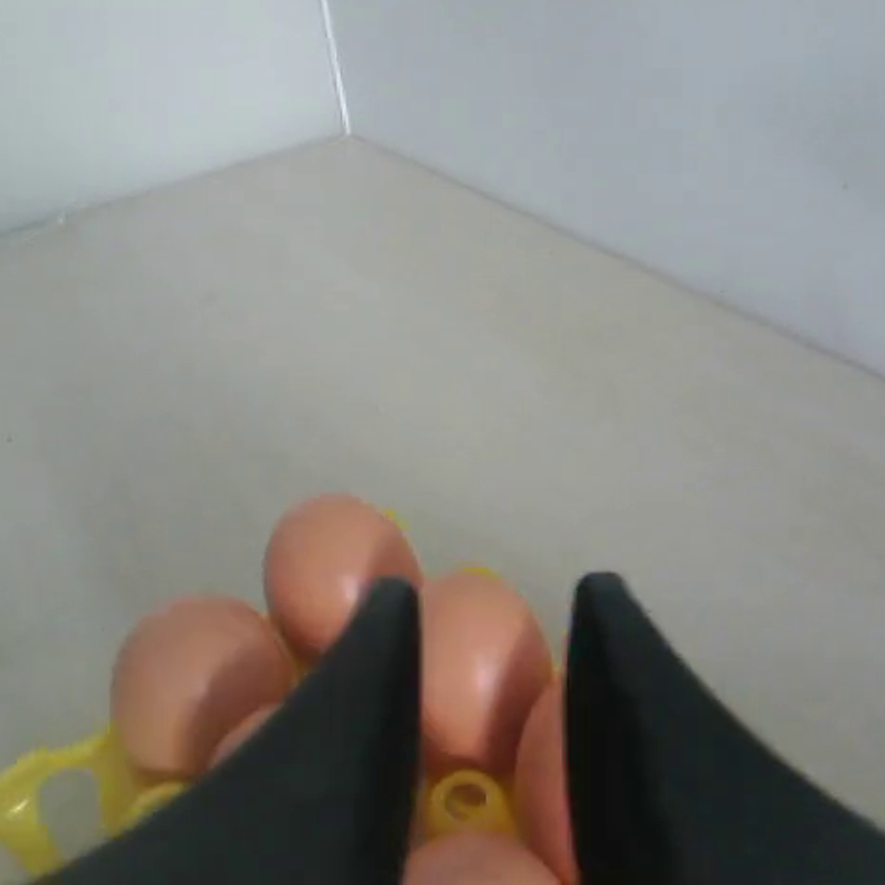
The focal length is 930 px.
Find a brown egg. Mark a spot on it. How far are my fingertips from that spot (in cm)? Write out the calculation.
Where the fingertips would meet: at (494, 640), depth ≈ 12.0 cm
Brown egg: at (335, 543), depth ≈ 25.6 cm
Forward = object depth - fingertip depth = 25.6 - 12.0 = 13.6 cm
Right of the fingertips ≈ -4.4 cm
Down from the fingertips ≈ 0.9 cm
Distance = sqrt(forward^2 + right^2 + down^2) = sqrt(13.6^2 + (-4.4)^2 + 0.9^2) = 14.3 cm
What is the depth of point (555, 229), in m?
0.57
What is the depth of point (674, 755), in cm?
7.8
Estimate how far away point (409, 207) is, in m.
0.62
